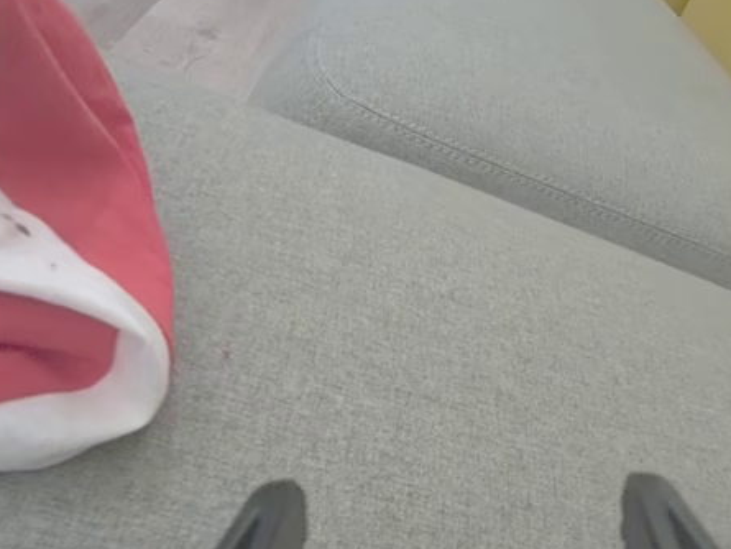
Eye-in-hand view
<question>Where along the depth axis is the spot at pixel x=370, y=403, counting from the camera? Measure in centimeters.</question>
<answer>Roughly 23.1 cm.</answer>
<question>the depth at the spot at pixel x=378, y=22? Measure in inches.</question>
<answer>Roughly 26.3 in.</answer>
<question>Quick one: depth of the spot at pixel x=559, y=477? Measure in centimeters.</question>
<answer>Roughly 22.9 cm.</answer>
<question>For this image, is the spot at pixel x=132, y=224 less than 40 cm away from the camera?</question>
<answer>Yep.</answer>
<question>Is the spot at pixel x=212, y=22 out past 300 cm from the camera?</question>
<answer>Nope.</answer>
